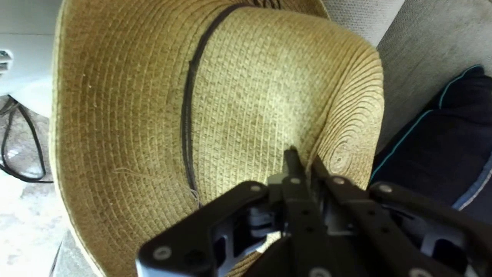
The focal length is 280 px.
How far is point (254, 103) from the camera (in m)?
0.172
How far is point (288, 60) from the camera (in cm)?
16.1
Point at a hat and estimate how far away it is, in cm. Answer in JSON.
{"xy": [204, 83], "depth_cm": 18.1}
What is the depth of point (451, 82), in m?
0.555
